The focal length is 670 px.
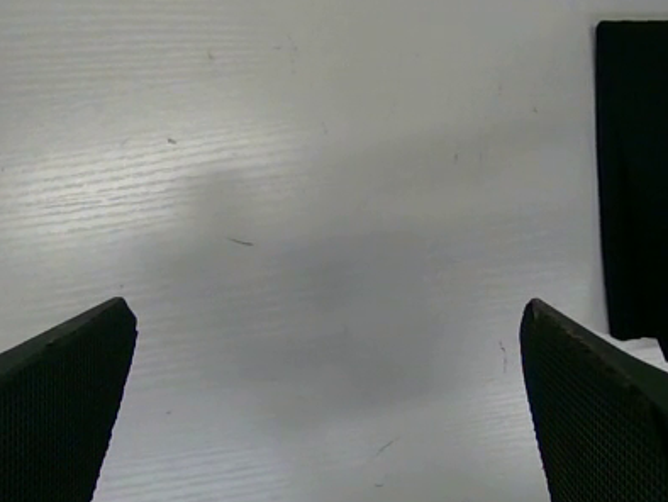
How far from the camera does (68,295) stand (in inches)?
12.15

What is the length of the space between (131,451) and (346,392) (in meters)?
0.107

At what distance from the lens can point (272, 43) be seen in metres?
0.315

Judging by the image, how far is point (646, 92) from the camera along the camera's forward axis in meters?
0.349

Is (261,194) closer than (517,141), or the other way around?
(261,194)

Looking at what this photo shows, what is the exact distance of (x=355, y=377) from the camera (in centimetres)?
33.6

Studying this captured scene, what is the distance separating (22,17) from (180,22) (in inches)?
2.70

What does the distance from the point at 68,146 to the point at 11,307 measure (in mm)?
78

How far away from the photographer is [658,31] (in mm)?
348

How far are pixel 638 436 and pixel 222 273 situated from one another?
0.252 metres

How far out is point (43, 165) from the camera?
302mm

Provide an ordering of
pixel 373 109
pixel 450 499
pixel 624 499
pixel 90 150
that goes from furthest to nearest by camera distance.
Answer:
1. pixel 450 499
2. pixel 373 109
3. pixel 90 150
4. pixel 624 499

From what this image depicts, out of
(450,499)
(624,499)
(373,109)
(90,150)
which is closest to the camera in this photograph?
(624,499)

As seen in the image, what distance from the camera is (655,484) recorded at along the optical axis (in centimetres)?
8.2

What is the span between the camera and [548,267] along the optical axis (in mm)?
350

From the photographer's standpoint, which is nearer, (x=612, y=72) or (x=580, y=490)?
(x=580, y=490)

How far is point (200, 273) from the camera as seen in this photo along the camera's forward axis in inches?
12.53

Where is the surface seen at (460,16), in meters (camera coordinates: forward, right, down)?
(0.331, 0.064, -0.118)

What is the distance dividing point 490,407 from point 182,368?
0.160 metres

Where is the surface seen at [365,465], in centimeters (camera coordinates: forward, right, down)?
(34.1, 1.6, 10.9)

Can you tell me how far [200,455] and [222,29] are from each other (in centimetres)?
20.3

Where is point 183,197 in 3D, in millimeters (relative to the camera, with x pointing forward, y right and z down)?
(314, -70, -25)

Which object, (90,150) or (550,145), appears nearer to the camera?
(90,150)
